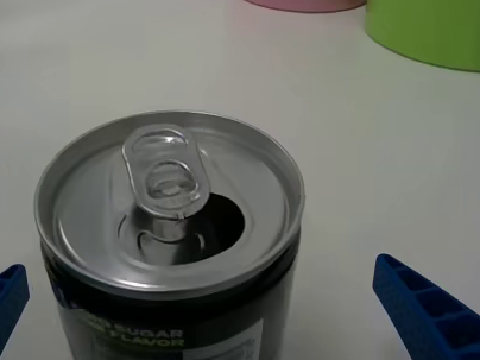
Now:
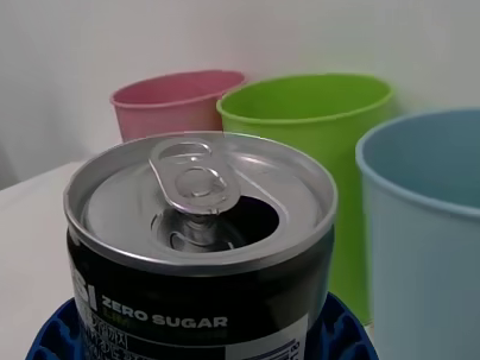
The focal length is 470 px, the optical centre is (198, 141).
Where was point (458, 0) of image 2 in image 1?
out of view
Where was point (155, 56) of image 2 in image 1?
out of view
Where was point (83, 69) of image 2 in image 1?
out of view
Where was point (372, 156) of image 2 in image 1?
out of view
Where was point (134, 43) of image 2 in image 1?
out of view
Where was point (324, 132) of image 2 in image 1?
out of view
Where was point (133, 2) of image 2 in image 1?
out of view
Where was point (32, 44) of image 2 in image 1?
out of view
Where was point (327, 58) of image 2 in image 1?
out of view
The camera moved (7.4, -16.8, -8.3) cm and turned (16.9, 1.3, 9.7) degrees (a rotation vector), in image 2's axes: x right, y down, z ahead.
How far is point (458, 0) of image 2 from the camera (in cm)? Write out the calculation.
Same point in image 1: out of view, so can't triangulate
Estimated depth ≈ 39.4 cm
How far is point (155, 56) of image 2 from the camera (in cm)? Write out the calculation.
Same point in image 1: out of view, so can't triangulate
Estimated depth ≈ 73.1 cm
